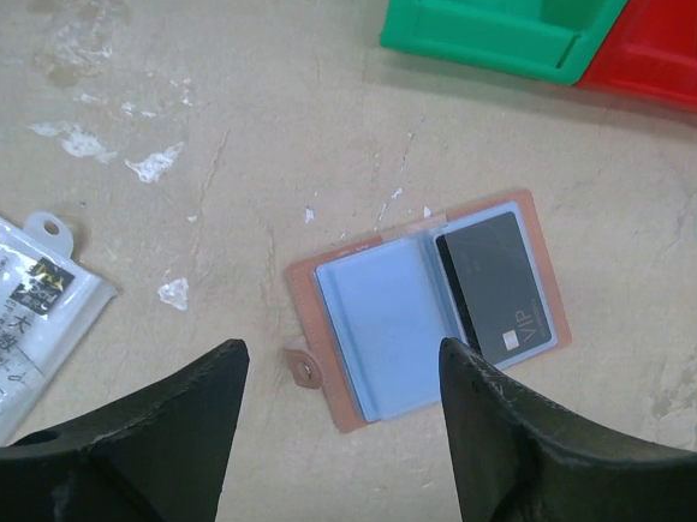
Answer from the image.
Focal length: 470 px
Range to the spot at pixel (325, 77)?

27.3 centimetres from the camera.

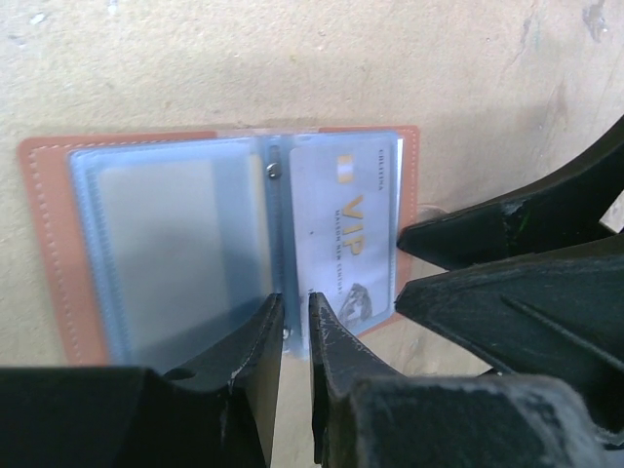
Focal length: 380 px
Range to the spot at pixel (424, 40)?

18.0 centimetres from the camera.

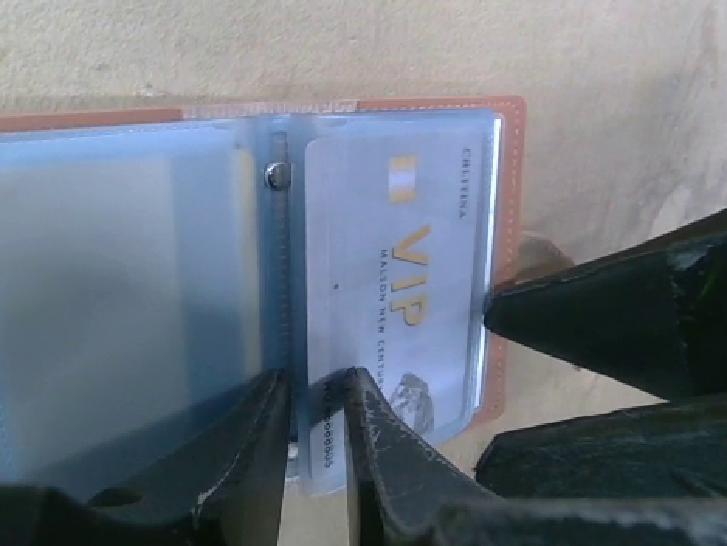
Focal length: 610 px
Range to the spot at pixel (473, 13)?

16.7 centimetres from the camera.

